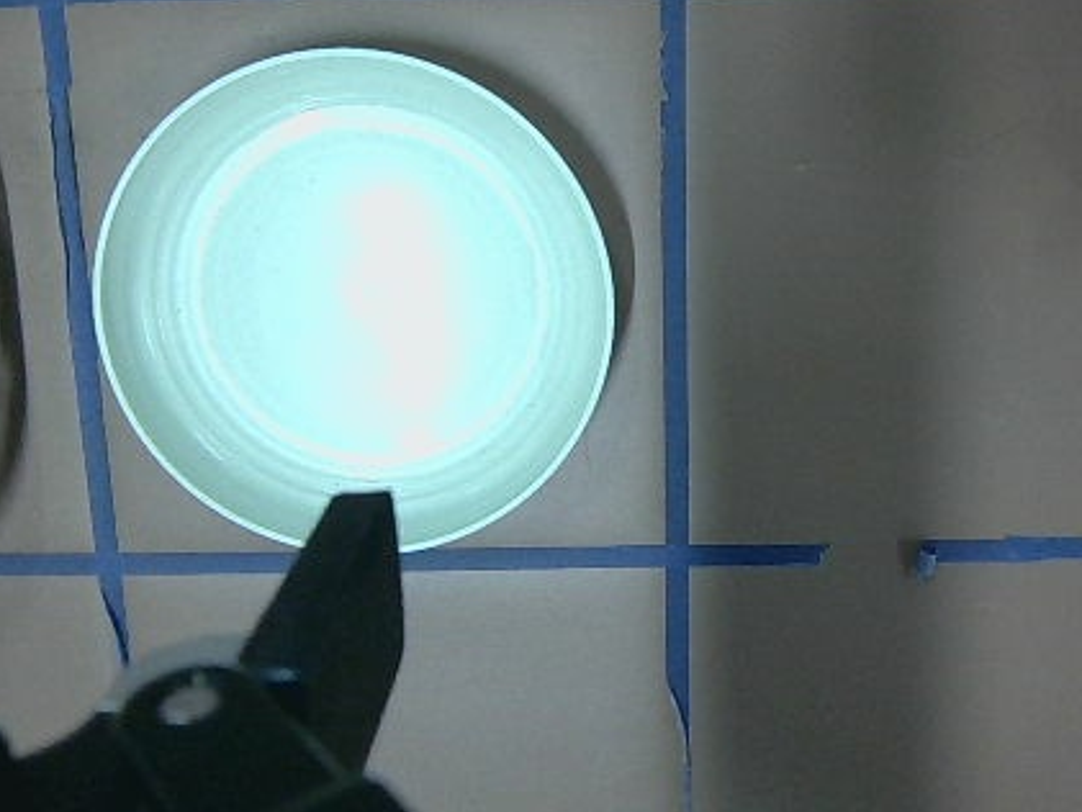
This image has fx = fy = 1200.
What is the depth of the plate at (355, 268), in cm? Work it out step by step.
Real size ~ 19.7 cm
Opposite edges: (96, 280), (612, 313)
Apparent size = sqrt((612 - 96)**2 + (313 - 280)**2) = 517 px
Distance from the camera = focal length * real size / apparent size = 1200 * 19.7 / 517 = 45.7 cm
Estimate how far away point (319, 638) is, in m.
0.113
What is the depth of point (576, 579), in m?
0.505
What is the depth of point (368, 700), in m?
0.130
